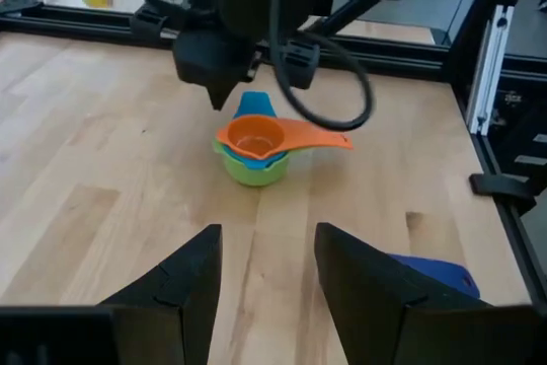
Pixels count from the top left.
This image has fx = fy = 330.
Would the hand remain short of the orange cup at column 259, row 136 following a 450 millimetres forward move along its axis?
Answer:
no
